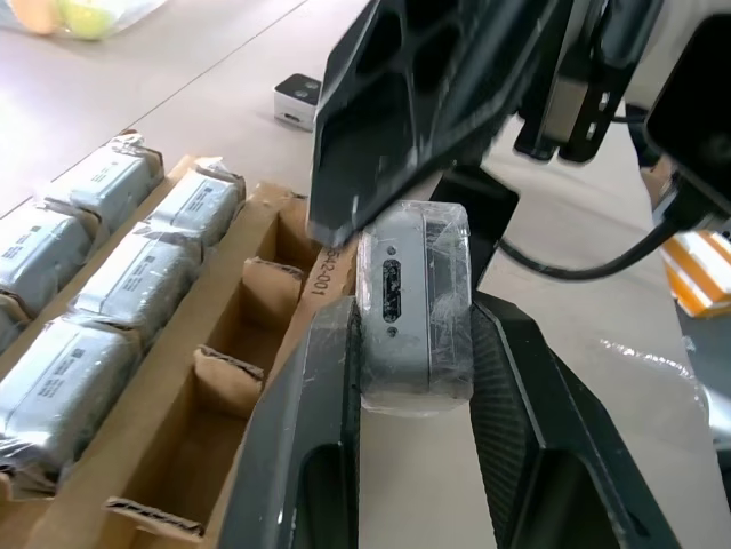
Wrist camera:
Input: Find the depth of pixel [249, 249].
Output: 202 mm
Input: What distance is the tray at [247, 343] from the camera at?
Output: 201 mm
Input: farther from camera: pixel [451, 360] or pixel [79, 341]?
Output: Pixel [79, 341]
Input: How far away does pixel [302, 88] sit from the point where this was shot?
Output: 332 mm
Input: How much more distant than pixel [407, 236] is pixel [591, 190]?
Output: 262 mm
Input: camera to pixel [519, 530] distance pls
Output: 64 mm
